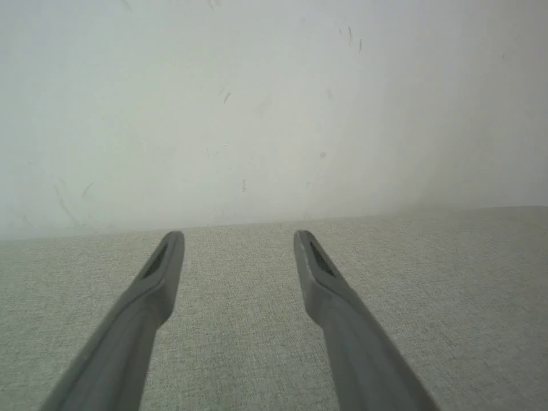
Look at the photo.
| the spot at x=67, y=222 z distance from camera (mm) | 386 |
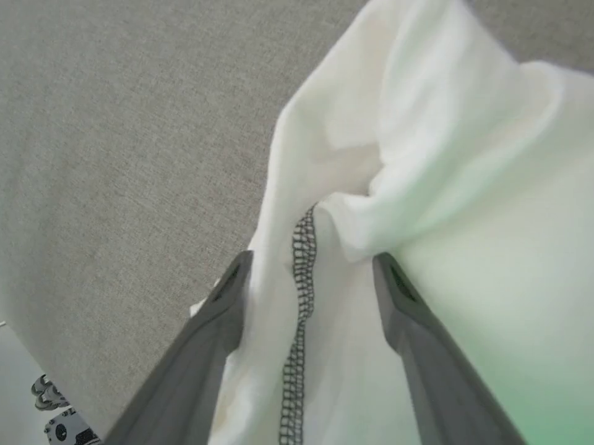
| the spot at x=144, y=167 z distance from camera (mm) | 168 |
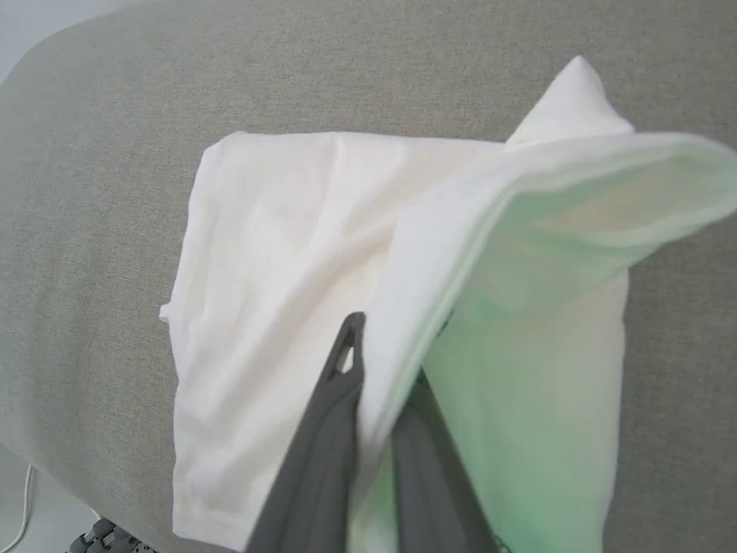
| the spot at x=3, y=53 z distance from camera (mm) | 837 |
